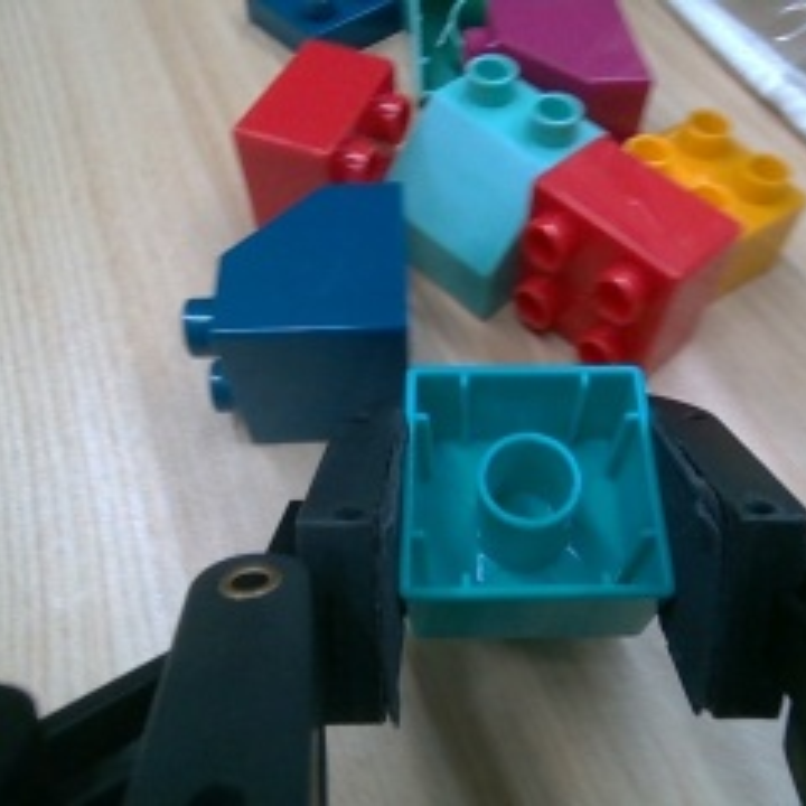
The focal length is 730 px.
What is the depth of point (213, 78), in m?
0.187
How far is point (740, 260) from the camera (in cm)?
14.4
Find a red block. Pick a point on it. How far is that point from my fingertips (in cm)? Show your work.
Where the fingertips would meet: pixel (520, 446), depth ≈ 11.2 cm
Red block: pixel (324, 125), depth ≈ 13.1 cm
Forward = object depth - fingertip depth = 13.1 - 11.2 = 1.9 cm
Right of the fingertips ≈ -3.4 cm
Down from the fingertips ≈ -5.6 cm
Straight-line distance = √(forward² + right² + down²) = √(1.9² + (-3.4)² + (-5.6)²) = 6.8 cm
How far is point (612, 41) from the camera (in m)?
0.149
